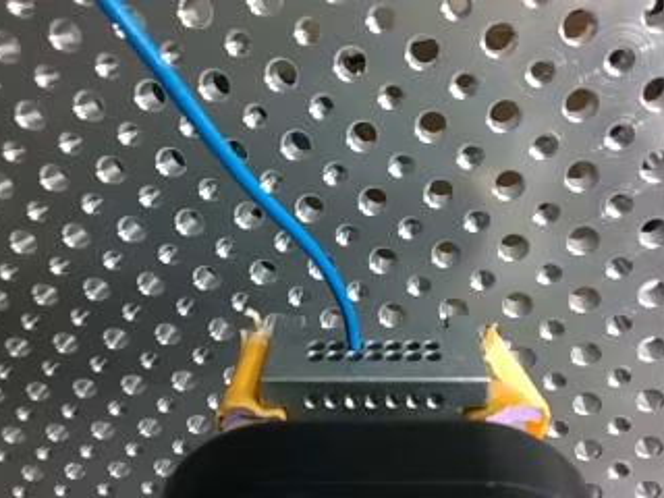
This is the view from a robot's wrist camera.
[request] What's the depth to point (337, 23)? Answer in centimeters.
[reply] 17.1 centimeters
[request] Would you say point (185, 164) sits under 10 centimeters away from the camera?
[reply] nope
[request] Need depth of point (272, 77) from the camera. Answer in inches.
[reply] 7.1 inches
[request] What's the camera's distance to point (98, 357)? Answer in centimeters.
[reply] 23.3 centimeters
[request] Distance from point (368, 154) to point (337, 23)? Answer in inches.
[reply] 1.4 inches
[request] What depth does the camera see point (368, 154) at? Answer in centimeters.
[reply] 18.4 centimeters
